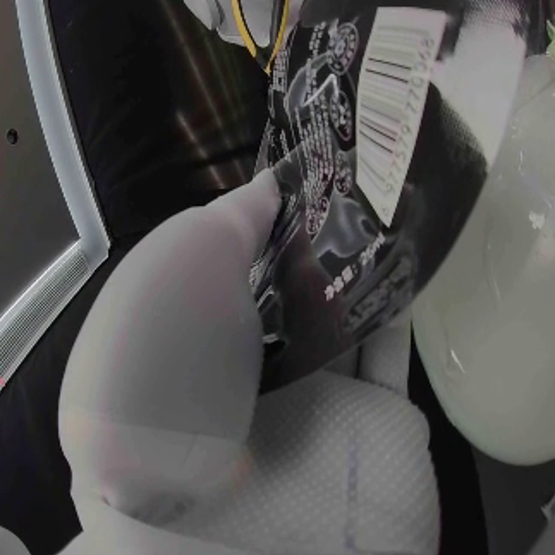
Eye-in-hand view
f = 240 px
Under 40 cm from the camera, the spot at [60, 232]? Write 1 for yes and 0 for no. 0
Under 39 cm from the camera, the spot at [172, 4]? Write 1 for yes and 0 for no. 0
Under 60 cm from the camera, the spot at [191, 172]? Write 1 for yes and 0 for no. 0
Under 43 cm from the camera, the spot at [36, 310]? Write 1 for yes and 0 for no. 0
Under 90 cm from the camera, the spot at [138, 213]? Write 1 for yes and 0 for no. 0
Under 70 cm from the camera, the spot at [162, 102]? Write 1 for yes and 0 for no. 0
